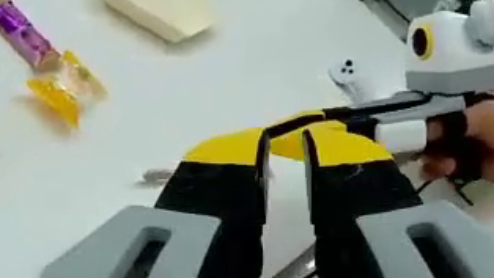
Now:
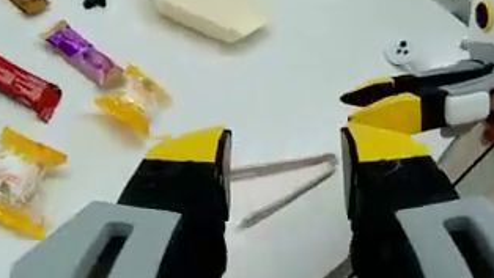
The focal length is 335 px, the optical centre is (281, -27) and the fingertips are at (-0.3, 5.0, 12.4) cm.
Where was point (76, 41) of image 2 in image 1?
[16, 18]
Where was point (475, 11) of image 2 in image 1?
[413, 37]
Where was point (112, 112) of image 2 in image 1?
[44, 97]
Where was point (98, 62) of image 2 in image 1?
[36, 43]
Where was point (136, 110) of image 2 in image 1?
[67, 98]
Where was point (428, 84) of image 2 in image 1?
[360, 113]
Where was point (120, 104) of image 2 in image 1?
[52, 90]
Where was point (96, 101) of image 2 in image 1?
[29, 83]
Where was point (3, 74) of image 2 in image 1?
out of view
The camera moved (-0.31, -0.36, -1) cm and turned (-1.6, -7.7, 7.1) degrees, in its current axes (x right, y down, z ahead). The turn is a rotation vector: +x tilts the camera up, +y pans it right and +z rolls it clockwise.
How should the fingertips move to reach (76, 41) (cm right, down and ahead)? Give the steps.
Same point in image 1: (16, 18)
Lens distortion: too large to triangulate
Depth by eye ≈ 26.1 cm
Right of the camera ≈ -18.9 cm
Down from the camera ≈ 6.2 cm
From the fingertips = (right, down, depth) - fingertips = (-18.9, 6.2, 26.1) - (-0.3, 5.0, 12.4) = (-18.6, 1.2, 13.7) cm
If I closed now, would that point be between the fingertips? no
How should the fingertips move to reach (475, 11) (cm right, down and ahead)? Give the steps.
Same point in image 1: (413, 37)
Lens distortion: too large to triangulate
Depth by eye ≈ 24.7 cm
Right of the camera ≈ 16.4 cm
Down from the camera ≈ 3.2 cm
From the fingertips = (right, down, depth) - fingertips = (16.4, 3.2, 24.7) - (-0.3, 5.0, 12.4) = (16.7, -1.8, 12.3) cm
If I closed now, would that point be between the fingertips? no
